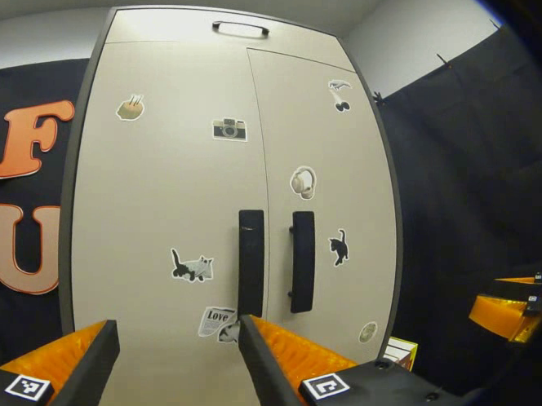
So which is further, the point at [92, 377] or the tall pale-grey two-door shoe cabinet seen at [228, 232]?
tall pale-grey two-door shoe cabinet seen at [228, 232]

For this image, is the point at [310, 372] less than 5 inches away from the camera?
yes

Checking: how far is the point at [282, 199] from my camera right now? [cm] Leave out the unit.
34.6

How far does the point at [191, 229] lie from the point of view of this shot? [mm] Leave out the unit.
297

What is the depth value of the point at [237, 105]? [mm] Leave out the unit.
355

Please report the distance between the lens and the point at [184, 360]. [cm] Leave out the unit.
26.1

